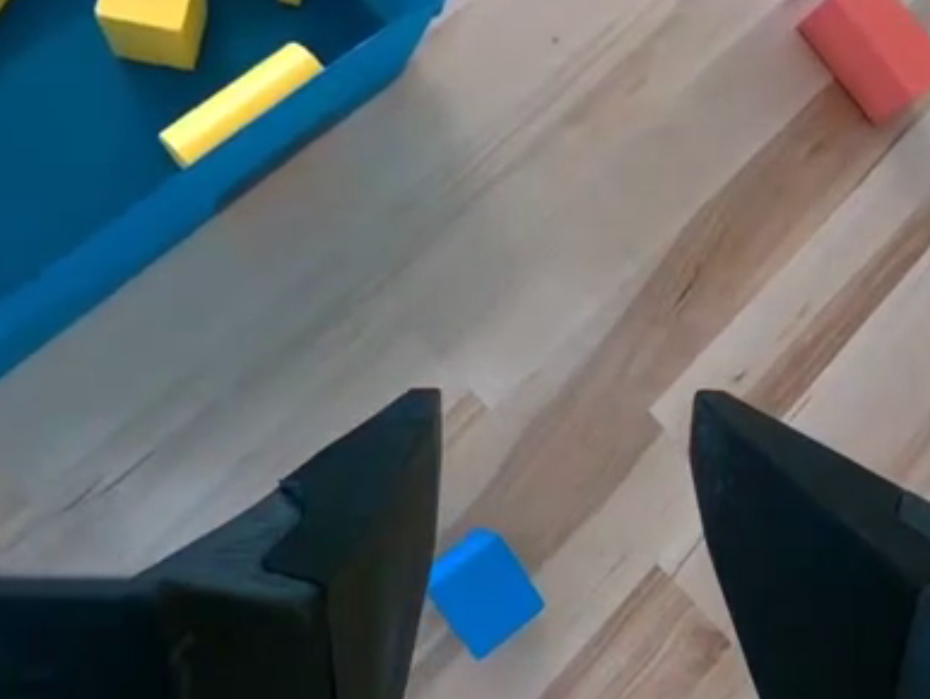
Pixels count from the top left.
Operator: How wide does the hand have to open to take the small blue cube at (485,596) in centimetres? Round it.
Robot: 3 cm
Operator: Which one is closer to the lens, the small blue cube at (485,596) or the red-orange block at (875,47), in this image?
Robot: the small blue cube
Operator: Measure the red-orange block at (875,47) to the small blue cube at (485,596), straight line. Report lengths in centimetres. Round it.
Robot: 29 cm
